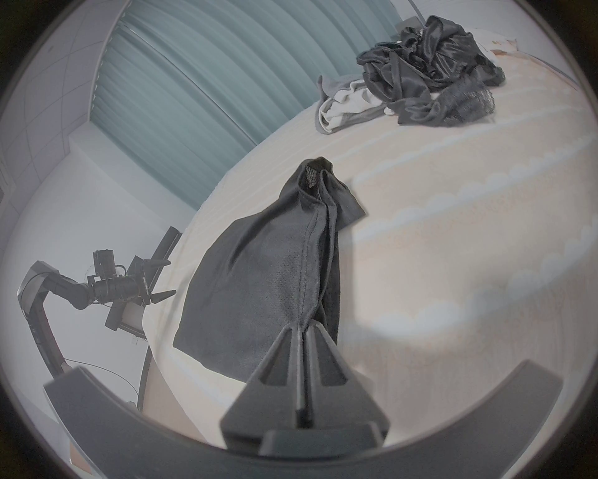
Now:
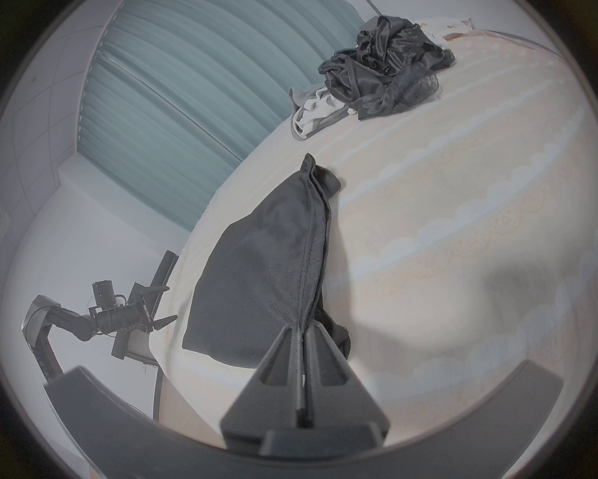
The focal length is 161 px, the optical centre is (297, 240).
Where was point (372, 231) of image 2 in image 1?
[411, 282]
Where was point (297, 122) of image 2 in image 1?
[324, 113]
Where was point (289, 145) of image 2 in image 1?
[310, 137]
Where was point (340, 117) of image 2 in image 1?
[374, 116]
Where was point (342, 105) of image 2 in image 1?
[379, 103]
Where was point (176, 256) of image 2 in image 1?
[179, 233]
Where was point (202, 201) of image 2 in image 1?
[211, 181]
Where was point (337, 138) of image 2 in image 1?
[370, 140]
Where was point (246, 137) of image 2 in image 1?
[263, 121]
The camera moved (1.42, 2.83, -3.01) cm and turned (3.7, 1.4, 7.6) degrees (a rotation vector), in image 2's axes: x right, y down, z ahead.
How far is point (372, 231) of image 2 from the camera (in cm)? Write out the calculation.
Match in image 1: (411, 282)
Lens distortion: too large to triangulate
Depth by eye ≈ 11.4 cm
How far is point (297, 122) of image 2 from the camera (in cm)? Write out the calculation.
Match in image 1: (324, 113)
Lens distortion: too large to triangulate
Depth by eye ≈ 33.6 cm
